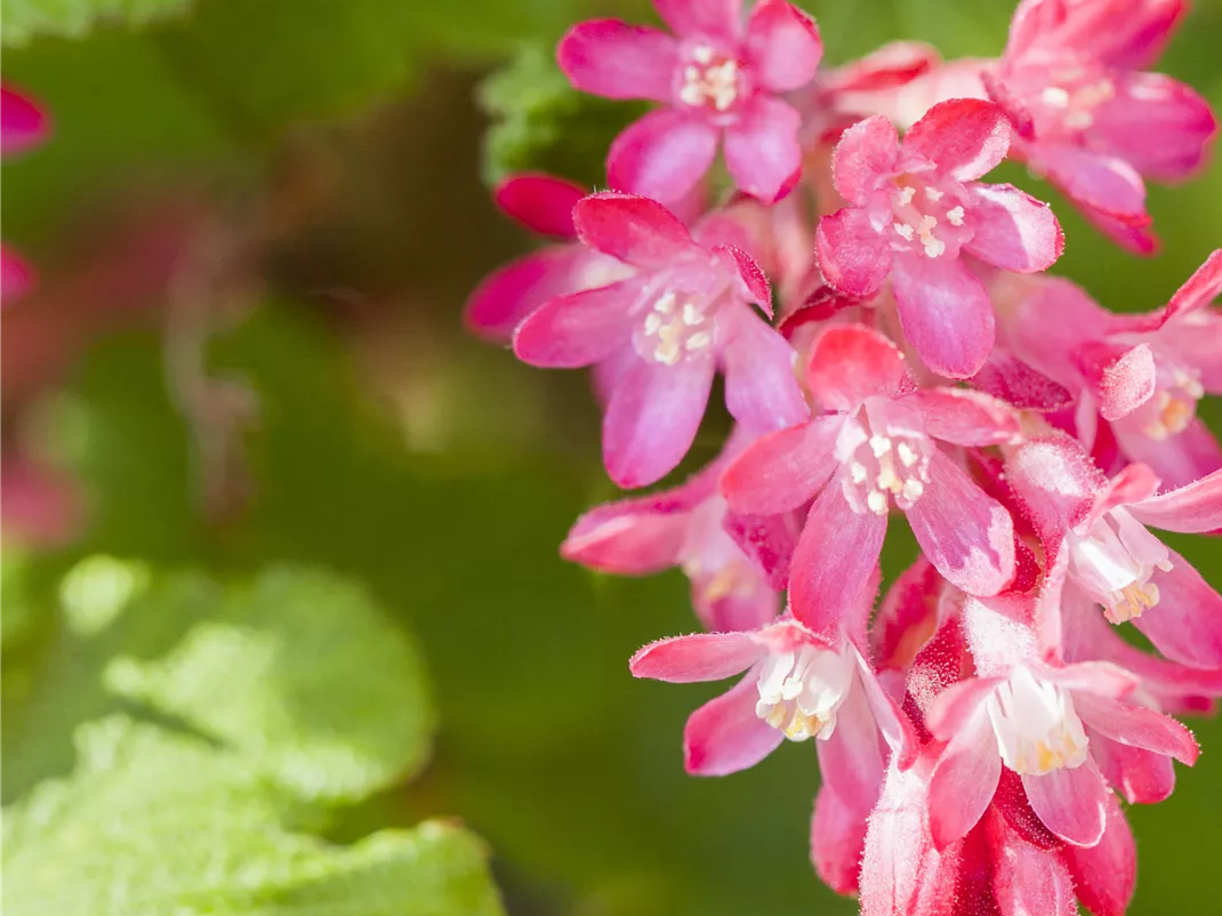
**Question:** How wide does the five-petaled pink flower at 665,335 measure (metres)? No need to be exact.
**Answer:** 0.01

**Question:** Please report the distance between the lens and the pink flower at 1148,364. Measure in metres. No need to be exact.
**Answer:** 0.10

